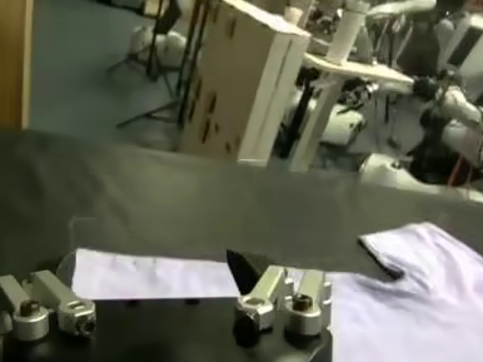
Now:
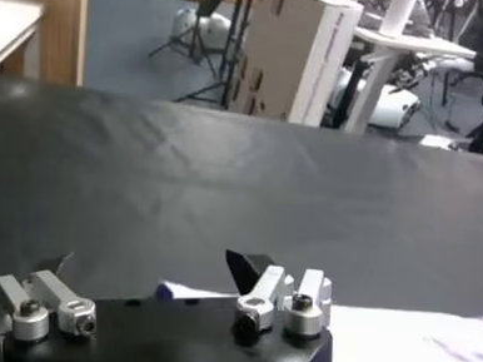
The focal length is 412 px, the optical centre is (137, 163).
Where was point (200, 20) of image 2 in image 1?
[157, 38]
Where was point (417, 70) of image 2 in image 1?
[362, 92]
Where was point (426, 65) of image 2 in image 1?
[369, 88]
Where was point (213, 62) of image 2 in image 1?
[169, 79]
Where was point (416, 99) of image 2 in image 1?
[361, 118]
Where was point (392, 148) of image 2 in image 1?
[340, 188]
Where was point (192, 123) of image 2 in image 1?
[135, 168]
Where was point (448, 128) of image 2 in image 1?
[391, 145]
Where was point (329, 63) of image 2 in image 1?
[279, 90]
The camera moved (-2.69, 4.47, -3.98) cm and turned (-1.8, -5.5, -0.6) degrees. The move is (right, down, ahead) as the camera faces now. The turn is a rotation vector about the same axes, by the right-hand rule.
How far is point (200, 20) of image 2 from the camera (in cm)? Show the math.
In image 1: (157, 38)
Lens distortion: small
With the camera's turn undone = (157, 38) rotated by (1.8, 5.5, 0.6) degrees = (199, 23)
Disparity in y = 23 − 20 = 3 px, too small to triangulate
Depth ≈ 351.2 cm
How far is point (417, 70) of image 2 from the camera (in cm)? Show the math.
In image 1: (362, 92)
Lens distortion: small
With the camera's turn undone = (362, 92) rotated by (1.8, 5.5, 0.6) degrees = (419, 77)
Disparity in y = 77 − 70 = 7 px, too small to triangulate
Depth ≈ 198.4 cm
